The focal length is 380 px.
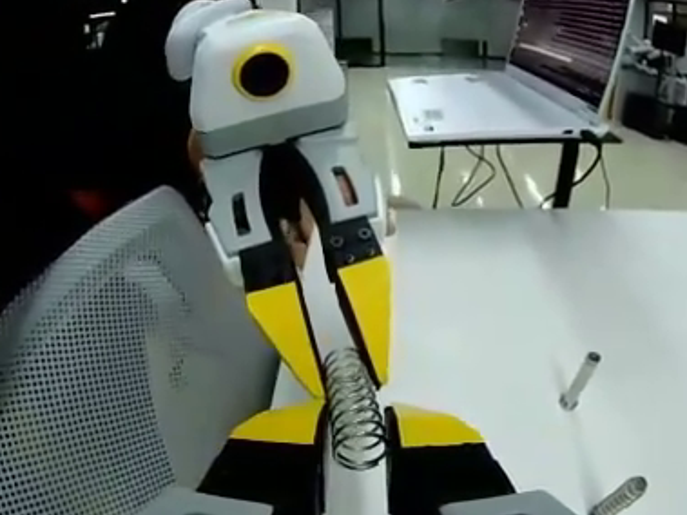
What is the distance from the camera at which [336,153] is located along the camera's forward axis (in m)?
0.185

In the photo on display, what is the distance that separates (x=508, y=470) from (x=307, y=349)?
0.193 metres

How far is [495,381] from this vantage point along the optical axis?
287 millimetres

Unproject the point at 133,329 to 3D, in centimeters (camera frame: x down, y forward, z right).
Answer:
(4.7, 21.7, -13.4)

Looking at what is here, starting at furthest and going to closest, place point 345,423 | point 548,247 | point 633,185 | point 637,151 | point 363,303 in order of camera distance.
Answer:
point 637,151
point 633,185
point 548,247
point 363,303
point 345,423

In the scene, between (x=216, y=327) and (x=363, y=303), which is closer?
(x=363, y=303)

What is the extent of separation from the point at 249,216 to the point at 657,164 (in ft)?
13.527

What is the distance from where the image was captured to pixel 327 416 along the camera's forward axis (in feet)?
0.361

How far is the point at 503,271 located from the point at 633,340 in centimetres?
16.9

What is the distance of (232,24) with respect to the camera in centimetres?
15.1

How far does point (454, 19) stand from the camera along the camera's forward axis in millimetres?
4698

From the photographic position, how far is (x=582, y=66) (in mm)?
385

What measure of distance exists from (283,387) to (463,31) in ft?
19.410

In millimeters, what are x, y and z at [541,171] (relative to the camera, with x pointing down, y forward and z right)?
(-641, 2584, 1496)

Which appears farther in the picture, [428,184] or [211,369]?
[428,184]

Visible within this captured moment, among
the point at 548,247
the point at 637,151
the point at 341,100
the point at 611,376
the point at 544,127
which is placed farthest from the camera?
the point at 637,151

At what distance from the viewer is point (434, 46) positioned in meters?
4.992

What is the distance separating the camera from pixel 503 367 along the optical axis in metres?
0.298

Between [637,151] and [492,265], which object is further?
[637,151]

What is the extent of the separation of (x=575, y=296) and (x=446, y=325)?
0.154 metres

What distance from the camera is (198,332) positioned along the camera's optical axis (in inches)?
10.49

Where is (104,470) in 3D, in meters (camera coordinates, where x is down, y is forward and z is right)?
(0.124, 0.164, -0.137)

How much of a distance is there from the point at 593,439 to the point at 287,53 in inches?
12.75
